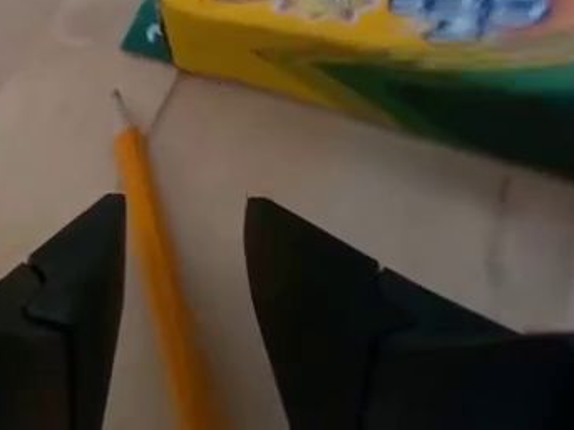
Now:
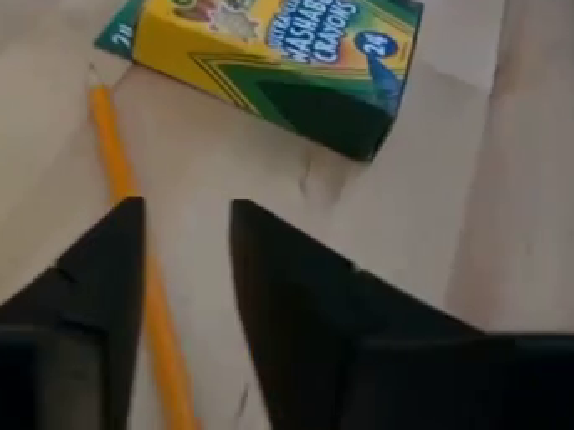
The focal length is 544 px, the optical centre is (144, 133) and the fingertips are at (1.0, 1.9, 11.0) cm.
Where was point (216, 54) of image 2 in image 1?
[301, 49]
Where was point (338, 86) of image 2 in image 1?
[548, 83]
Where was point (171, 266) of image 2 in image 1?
out of view
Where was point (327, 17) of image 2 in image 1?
out of view
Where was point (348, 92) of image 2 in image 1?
[571, 95]
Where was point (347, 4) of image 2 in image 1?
out of view
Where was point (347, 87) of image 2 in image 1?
[568, 84]
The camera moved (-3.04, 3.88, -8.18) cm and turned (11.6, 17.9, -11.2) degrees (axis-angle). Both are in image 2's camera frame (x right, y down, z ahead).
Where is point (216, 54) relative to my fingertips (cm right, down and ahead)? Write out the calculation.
In image 1: (301, 49)
Lens distortion: small
With the camera's turn undone = (301, 49) rotated by (-11.6, -17.9, 11.2) degrees = (129, 175)
Shift in y = 175 - 54 = 121 px
Pixels from centre = 175 - 133 = 42 px
Depth = (focal length · move down - pixels from centre · move ahead) / shift = (544 · 3.88 - 42 · (-8.18)) / 121 = (2110.72 - (-343.56)) / 121 = 2454.28 / 121 = 20.3 cm
Right of the camera = (x - centre x) · depth / focal length = (216 - 144) · 20.3 / 544 = 2.7 cm
Down from the camera = (y - centre y) · depth / focal length = (54 - 133) · 20.3 / 544 = -2.9 cm
From the fingertips = (right, down, depth) - fingertips = (2.7, -2.9, 20.3) - (1.0, 1.9, 11.0) = (1.7, -4.8, 9.3) cm
Between the fingers? no
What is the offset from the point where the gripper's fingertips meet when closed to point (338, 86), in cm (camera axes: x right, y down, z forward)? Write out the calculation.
In image 1: (548, 83)
Lens distortion: small
With the camera's turn undone = (548, 83) rotated by (-11.6, -17.9, 11.2) degrees = (324, 246)
Shift in y = 246 - 86 = 160 px
Pixels from centre = 246 - 133 = 113 px
Depth = (focal length · move down - pixels from centre · move ahead) / shift = (544 · 3.88 - 113 · (-8.18)) / 160 = (2110.72 - (-924.34)) / 160 = 3035.06 / 160 = 19.0 cm
Right of the camera = (x - centre x) · depth / focal length = (338 - 144) · 19.0 / 544 = 6.8 cm
Down from the camera = (y - centre y) · depth / focal length = (86 - 133) · 19.0 / 544 = -1.6 cm
From the fingertips = (right, down, depth) - fingertips = (6.8, -1.6, 19.0) - (1.0, 1.9, 11.0) = (5.8, -3.5, 8.0) cm
Between the fingers? no
